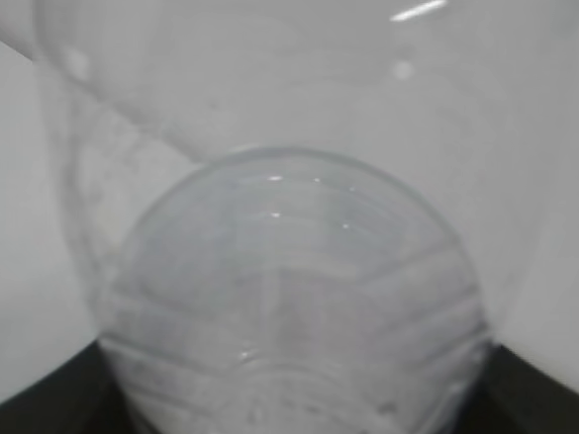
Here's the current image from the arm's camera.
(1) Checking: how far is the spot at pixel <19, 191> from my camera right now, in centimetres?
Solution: 48.1 centimetres.
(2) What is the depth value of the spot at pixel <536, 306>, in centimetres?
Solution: 41.6 centimetres.
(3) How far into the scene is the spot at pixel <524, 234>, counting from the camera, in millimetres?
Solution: 388 millimetres.
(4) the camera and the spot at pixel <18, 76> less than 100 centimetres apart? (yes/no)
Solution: Yes.
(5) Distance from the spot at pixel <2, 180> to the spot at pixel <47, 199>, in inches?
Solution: 2.1 inches.
